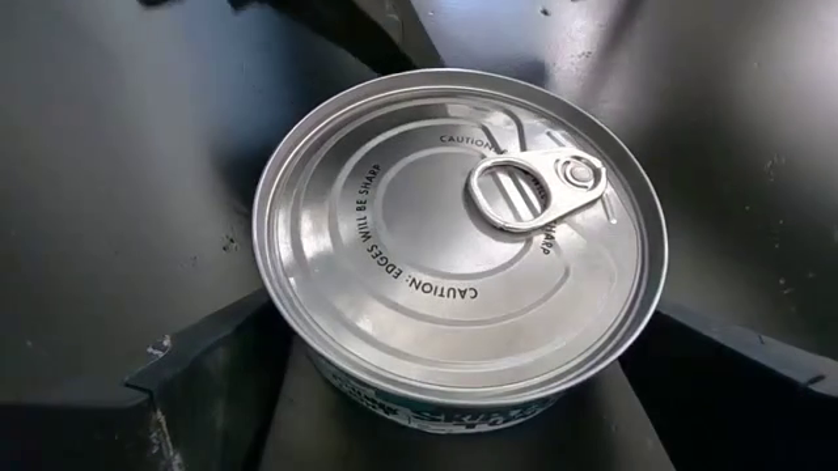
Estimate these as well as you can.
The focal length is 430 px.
Operator: Euclidean distance, fingertips → the silver-lidded tin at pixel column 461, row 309? Roughly is fine.
Robot: approx 0.03 metres
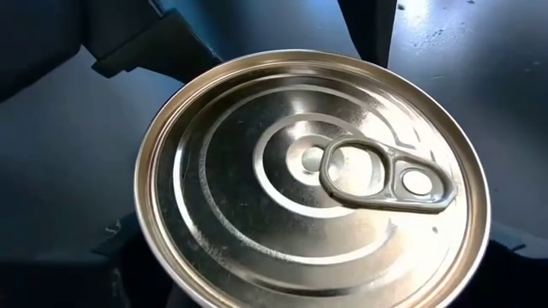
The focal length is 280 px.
Operator: Euclidean distance, fingertips → the lid? Roughly is fine.
Robot: approx 0.03 metres
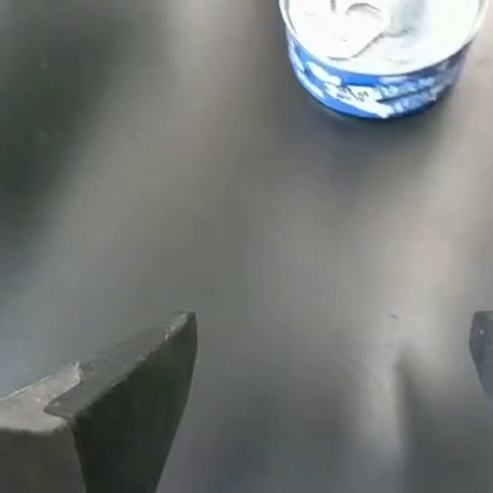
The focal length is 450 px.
Operator: Euclidean distance, fingertips → the silver-lidded tin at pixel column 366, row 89? Roughly is fine.
Robot: approx 0.11 metres
